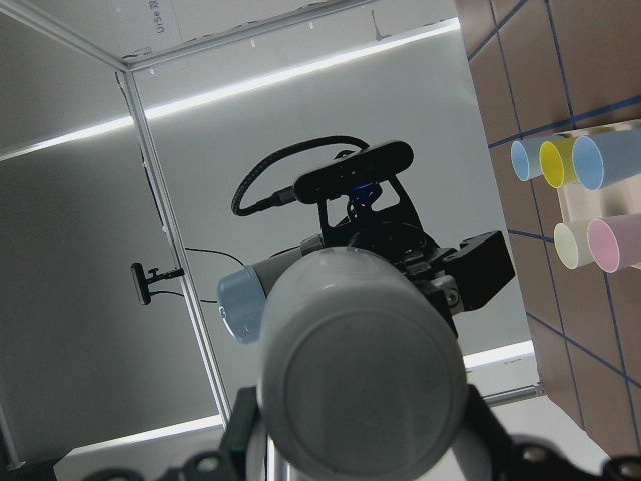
- Is the separation between the spot at pixel (x=527, y=107) and the camera under 60 centimeters? Yes or no?
- no
- Which of these two is further from the camera: the spot at pixel (x=604, y=354), the spot at pixel (x=148, y=279)?
- the spot at pixel (x=148, y=279)
- Tell me the distance from the viewpoint to the spot at pixel (x=425, y=97).
- ~210.8 centimeters
